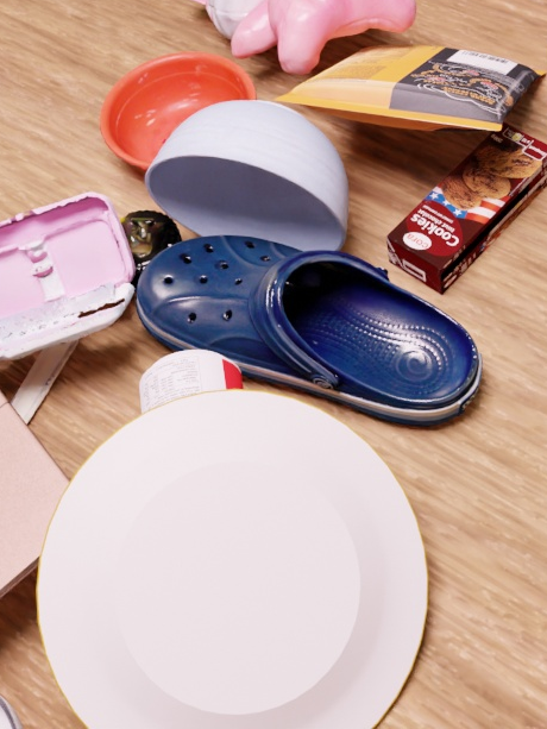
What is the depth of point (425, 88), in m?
0.825
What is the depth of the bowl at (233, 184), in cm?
78.6
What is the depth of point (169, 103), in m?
0.881
